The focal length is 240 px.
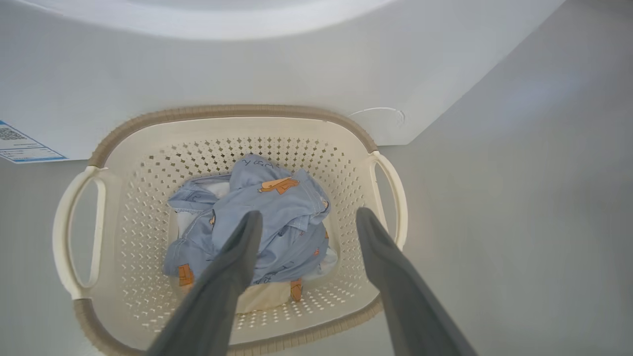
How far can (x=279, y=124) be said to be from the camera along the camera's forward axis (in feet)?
0.909

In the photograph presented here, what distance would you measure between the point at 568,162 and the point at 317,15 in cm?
61.2

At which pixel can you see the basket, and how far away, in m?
(223, 111), 0.253 m

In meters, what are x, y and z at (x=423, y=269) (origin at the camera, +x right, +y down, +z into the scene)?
(0.160, 0.143, 0.360)

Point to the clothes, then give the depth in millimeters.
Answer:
[277,207], 272 millimeters

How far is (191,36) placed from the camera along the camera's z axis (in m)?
0.169

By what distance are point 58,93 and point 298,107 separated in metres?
0.209

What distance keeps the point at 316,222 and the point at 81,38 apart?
250 millimetres

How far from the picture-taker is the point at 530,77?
1.764 ft

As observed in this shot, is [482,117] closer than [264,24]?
No

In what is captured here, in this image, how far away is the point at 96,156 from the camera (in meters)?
0.215

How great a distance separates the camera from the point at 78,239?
0.311 meters

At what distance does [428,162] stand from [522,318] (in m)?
0.276

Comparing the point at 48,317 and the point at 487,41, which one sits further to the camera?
the point at 48,317

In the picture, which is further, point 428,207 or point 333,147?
point 428,207

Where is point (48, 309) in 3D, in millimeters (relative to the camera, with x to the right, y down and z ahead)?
(-315, 162, 270)

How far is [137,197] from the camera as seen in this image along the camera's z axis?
0.258m

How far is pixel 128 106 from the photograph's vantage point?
0.225 m

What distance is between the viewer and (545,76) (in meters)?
0.542
